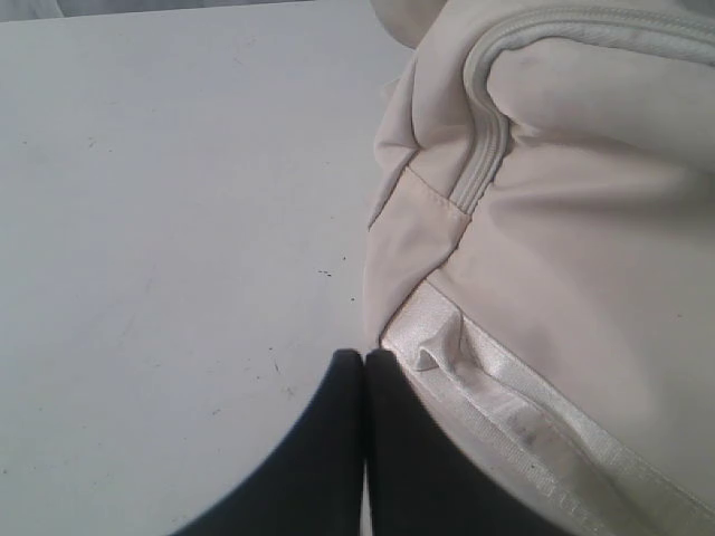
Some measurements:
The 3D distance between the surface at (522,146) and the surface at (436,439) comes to 0.186 meters.
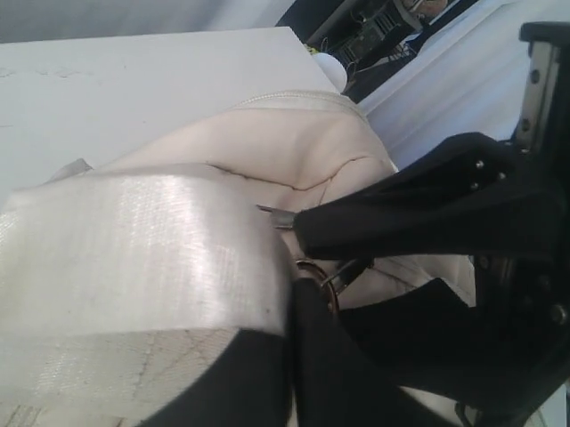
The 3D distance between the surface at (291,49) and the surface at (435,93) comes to 1.811 meters.
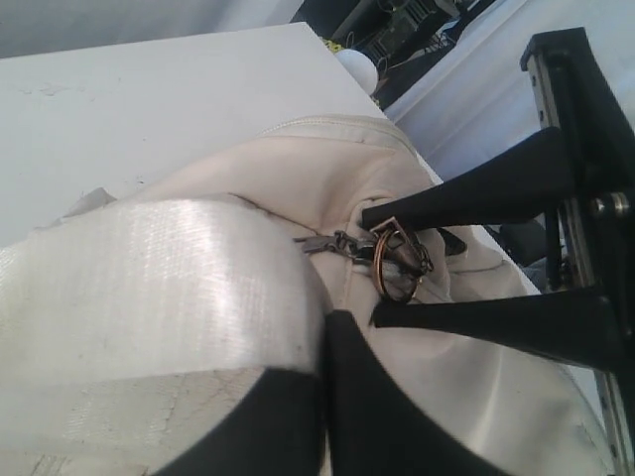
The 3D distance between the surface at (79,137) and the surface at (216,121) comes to 0.147 meters.
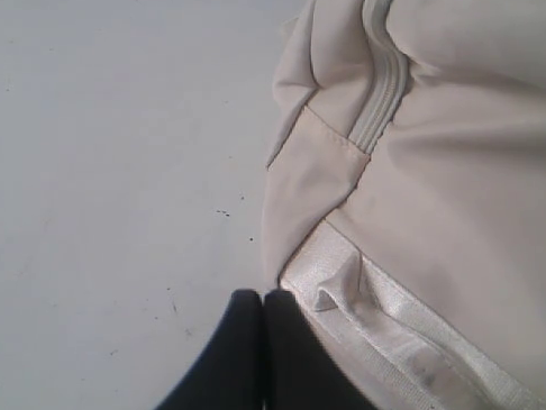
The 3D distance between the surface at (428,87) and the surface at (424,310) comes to 0.094 meters.
